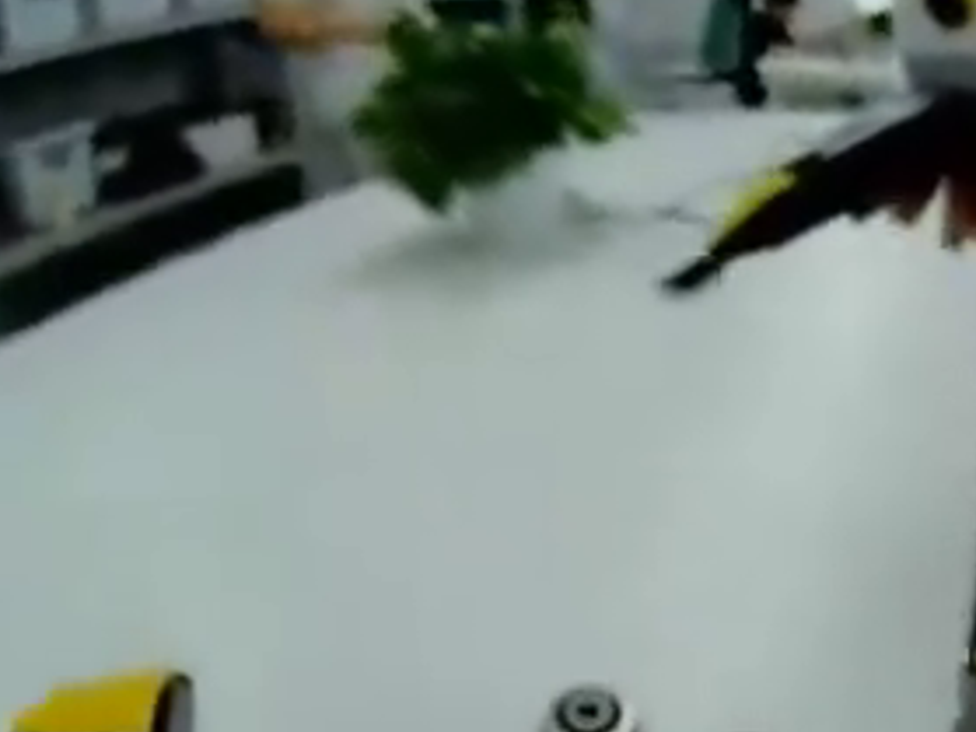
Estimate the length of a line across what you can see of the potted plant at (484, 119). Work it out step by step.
Actual size ≈ 33.7 cm
Edges: (355, 119), (624, 119)
Size in the image = 624 − 355 = 269 px
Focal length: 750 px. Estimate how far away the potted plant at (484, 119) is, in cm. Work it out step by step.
Distance from the camera = focal length × actual size ÷ size in the image = 750 × 33.7 ÷ 269 = 94.0 cm
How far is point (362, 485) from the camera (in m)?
0.511
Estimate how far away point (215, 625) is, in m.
0.384
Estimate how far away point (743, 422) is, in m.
0.544
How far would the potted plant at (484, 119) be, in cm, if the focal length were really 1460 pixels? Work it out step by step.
Distance from the camera = focal length × actual size ÷ size in the image = 1460 × 33.7 ÷ 269 = 182.9 cm
